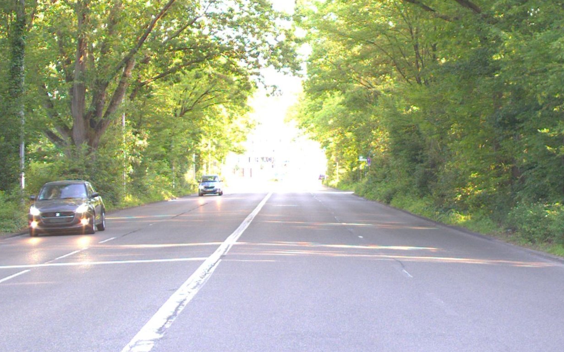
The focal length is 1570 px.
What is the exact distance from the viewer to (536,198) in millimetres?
37879

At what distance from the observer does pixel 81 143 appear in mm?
68591

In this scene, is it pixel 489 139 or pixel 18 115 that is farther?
pixel 18 115

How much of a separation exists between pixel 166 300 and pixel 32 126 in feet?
103

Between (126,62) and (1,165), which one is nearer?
(1,165)

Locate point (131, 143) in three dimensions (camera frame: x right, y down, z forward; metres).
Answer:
(-6.77, -1.44, 70.79)

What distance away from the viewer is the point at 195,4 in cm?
6576

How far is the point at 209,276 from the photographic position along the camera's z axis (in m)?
22.0

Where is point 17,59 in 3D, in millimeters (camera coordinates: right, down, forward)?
(-8206, -3575, 48713)

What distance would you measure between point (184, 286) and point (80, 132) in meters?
48.9

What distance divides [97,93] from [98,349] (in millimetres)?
54886

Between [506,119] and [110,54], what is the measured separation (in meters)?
31.7

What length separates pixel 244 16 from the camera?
7990 centimetres

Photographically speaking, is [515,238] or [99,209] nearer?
[515,238]

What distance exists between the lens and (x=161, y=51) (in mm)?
79239

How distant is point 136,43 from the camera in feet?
217

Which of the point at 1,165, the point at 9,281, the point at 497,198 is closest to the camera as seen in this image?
the point at 9,281

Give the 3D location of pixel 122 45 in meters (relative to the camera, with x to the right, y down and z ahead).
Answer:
(-7.07, -5.74, 69.51)

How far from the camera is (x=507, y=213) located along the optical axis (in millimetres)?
42188

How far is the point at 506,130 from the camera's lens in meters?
44.3

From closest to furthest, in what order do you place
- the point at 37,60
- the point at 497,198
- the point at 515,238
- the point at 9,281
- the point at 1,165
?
the point at 9,281 → the point at 515,238 → the point at 497,198 → the point at 1,165 → the point at 37,60

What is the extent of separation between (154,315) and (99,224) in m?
26.2

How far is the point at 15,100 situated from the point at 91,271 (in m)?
27.6
